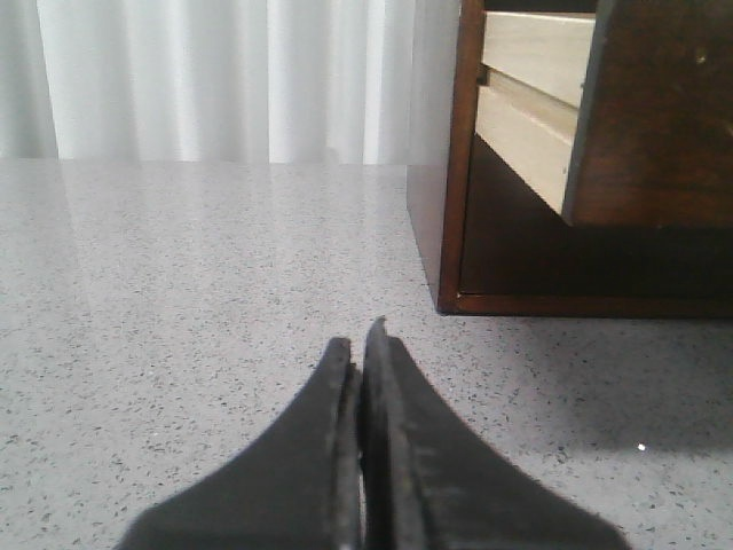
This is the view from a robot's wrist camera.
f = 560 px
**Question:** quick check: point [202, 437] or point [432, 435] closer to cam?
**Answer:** point [432, 435]

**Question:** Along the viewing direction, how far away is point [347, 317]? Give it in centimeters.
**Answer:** 34.6 centimetres

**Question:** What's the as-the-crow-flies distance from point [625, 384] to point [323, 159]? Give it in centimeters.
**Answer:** 53.2 centimetres

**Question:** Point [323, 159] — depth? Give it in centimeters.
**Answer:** 74.7 centimetres

